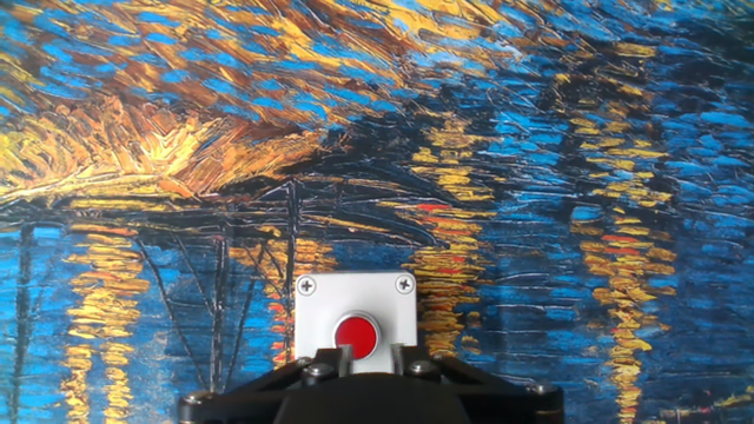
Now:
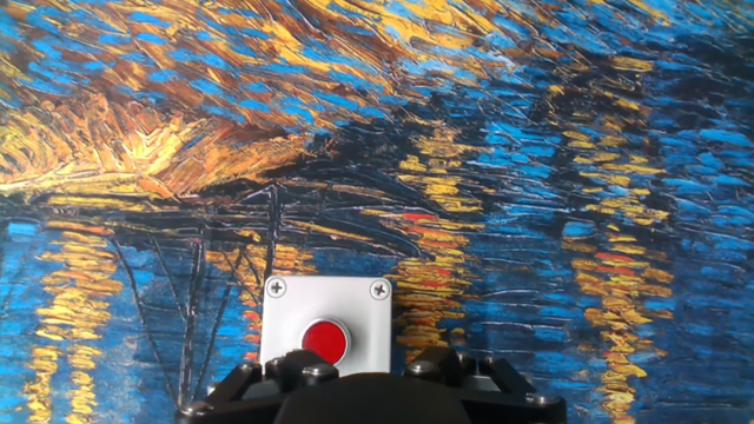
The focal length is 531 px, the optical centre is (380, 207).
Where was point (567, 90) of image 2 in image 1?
[573, 77]
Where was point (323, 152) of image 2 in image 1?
[337, 147]
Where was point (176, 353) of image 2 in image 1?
[206, 346]
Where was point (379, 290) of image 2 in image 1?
[404, 284]
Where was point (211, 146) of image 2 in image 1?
[228, 145]
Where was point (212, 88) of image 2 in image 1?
[225, 87]
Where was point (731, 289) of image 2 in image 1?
[729, 264]
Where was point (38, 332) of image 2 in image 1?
[70, 332]
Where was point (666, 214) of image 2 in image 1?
[669, 196]
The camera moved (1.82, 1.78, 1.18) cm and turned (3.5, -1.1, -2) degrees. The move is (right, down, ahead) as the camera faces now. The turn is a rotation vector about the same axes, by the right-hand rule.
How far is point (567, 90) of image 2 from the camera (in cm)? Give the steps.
Match in image 1: (573, 77)
Lens distortion: small
Corrected for the turn = (573, 77) rotated by (-3.5, 1.1, 2) degrees = (586, 117)
Parallax in y = 117 - 90 = 27 px
Pixels from centre = 117 - 207 = -90 px
Depth = (focal length * move down - pixels from centre * move ahead) / parallax = (531 * 1.78 - (-90) * 1.18) / 27 = (945.18 - (-106.2)) / 27 = 1051.38 / 27 = 38.9 cm
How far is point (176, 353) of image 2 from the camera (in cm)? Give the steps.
Match in image 1: (206, 346)
Lens distortion: small
Corrected for the turn = (206, 346) rotated by (-3.5, 1.1, 2) degrees = (209, 374)
Parallax in x = 209 - 176 = 33 px
Pixels from centre = 209 - 380 = -171 px
Depth = (focal length * move right - pixels from centre * move ahead) / parallax = (531 * 1.82 - (-171) * 1.18) / 33 = (966.42 - (-201.78)) / 33 = 1168.2 / 33 = 35.4 cm
